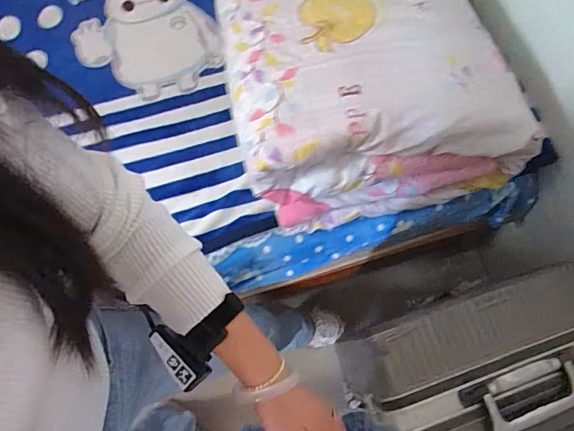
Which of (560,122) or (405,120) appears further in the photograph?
(560,122)

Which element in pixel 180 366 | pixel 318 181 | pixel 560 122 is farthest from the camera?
pixel 560 122

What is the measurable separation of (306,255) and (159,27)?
0.737m

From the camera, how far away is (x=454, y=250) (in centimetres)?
137.3

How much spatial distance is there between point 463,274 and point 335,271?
0.477 meters

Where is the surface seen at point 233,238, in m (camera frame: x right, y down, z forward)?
(-0.104, 0.050, 0.881)

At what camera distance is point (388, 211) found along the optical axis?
846mm

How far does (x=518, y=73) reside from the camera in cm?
98.1

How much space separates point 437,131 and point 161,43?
0.839 meters

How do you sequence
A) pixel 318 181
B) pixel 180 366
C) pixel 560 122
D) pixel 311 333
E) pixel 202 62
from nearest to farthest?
pixel 180 366
pixel 318 181
pixel 560 122
pixel 202 62
pixel 311 333

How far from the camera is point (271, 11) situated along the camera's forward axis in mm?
780

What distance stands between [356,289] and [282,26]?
0.920 meters

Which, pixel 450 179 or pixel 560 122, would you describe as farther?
pixel 560 122

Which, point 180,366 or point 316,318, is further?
point 316,318

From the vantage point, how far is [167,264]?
1.338ft

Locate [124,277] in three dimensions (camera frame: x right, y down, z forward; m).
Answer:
(-0.146, 0.058, 0.404)

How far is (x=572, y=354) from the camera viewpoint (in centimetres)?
63.0

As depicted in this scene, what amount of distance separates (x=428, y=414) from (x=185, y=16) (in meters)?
1.098

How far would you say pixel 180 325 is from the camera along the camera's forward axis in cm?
41.7

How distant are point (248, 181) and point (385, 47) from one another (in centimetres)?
39.4

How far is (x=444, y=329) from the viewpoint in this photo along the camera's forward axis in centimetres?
66.6

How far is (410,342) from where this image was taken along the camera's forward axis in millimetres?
661

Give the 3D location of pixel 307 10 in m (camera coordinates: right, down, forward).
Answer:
(0.041, -0.357, 0.756)
